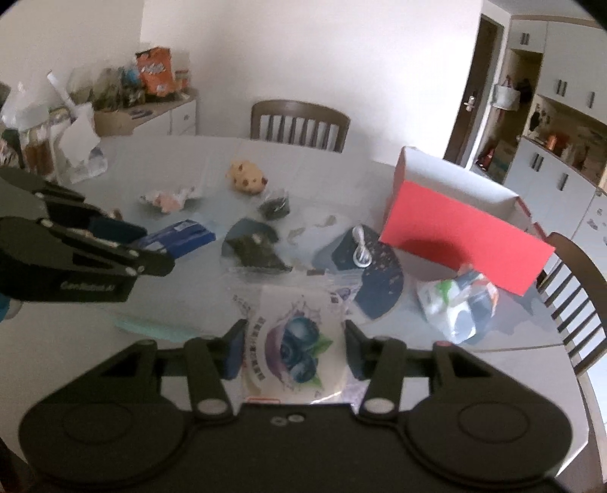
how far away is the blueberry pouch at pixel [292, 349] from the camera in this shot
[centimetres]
12.1
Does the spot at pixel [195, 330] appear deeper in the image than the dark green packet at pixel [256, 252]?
no
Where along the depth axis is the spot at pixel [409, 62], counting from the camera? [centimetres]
101.2
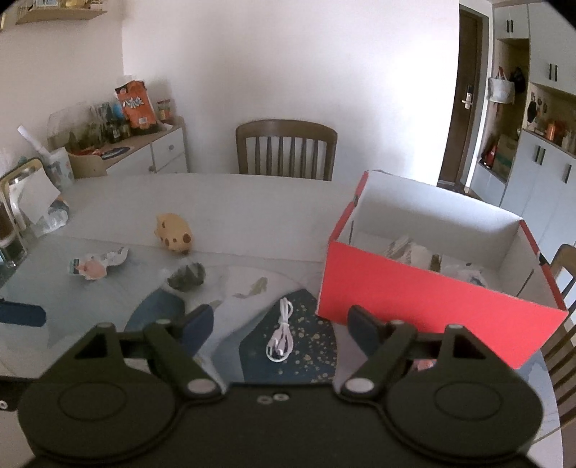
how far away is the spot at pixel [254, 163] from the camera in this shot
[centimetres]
124.2
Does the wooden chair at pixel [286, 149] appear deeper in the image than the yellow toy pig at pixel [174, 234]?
yes
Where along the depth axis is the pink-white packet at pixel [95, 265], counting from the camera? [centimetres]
34.3
